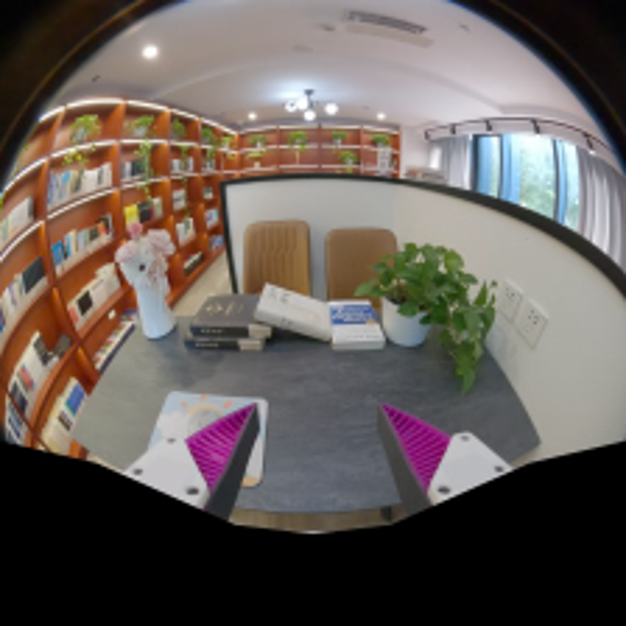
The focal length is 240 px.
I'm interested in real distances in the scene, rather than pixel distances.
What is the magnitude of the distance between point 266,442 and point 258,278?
120.1 centimetres

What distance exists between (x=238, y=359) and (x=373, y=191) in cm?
132.0

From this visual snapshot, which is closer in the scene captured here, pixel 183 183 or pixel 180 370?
pixel 180 370

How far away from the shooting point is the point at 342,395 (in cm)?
51.0

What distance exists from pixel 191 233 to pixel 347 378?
9.994ft

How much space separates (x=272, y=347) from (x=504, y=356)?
2.189 feet

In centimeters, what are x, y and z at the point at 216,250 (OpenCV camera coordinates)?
(-157.5, -101.0, 367.0)

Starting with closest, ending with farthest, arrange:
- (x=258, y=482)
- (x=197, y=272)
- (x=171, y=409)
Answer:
(x=258, y=482)
(x=171, y=409)
(x=197, y=272)

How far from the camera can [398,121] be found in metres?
3.17

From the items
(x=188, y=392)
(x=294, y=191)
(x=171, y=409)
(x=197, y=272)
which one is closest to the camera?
(x=171, y=409)

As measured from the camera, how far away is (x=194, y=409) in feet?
1.52

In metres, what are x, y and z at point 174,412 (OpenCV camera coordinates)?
(-0.310, 0.223, 0.448)

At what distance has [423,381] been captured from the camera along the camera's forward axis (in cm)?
53.1

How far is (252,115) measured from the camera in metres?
3.05

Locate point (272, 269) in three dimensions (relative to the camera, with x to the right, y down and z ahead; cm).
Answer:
(-25.4, -26.3, 148.2)

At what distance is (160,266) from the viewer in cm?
57.1

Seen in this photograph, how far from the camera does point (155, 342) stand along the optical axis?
25.77 inches

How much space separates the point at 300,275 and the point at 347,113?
3.62 m

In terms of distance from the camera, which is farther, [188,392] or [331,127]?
[331,127]

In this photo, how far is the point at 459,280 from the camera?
1.624 feet

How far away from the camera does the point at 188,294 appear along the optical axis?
2659 millimetres

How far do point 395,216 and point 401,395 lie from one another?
1.29 metres

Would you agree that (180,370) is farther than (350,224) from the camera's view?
No
